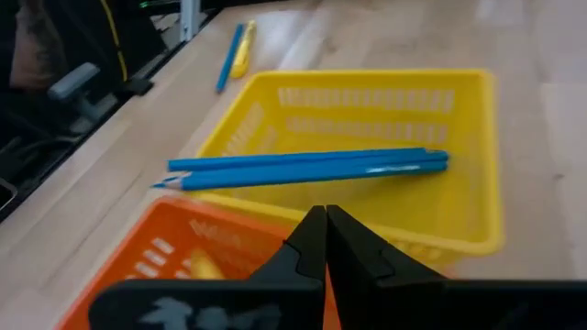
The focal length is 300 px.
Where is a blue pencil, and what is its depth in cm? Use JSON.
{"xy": [410, 154], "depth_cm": 18.5}
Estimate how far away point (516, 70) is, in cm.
23.6
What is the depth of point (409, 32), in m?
0.310
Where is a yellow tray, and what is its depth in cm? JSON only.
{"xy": [300, 111], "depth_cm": 22.3}
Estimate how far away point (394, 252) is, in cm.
6.9
